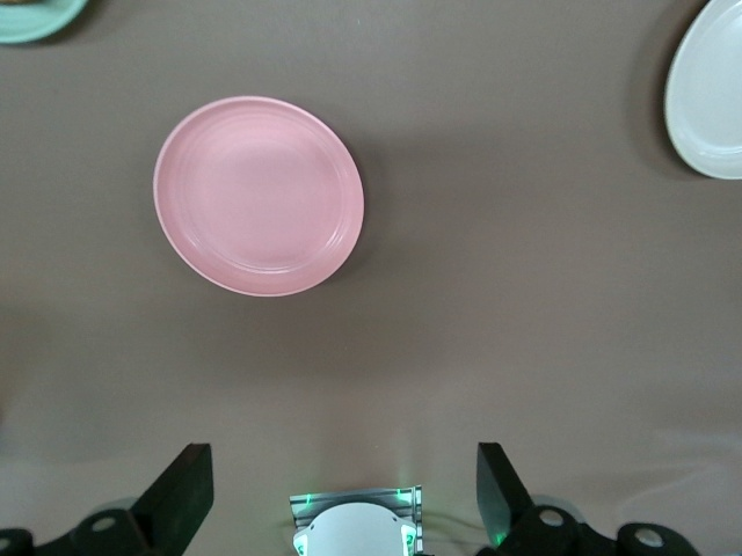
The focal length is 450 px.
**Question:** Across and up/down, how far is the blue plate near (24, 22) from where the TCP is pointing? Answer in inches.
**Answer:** left 10.8 in, then up 10.1 in

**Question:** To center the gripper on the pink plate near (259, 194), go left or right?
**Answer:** left

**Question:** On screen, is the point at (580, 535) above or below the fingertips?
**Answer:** below

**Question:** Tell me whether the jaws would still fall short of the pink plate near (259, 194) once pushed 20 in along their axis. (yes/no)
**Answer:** no

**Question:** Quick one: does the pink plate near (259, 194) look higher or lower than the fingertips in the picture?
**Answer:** higher

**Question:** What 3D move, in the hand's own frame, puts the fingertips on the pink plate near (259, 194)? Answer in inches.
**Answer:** left 4.2 in, then up 5.0 in, then forward 11.7 in

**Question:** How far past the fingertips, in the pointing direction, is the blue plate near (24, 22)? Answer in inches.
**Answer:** roughly 8.8 in

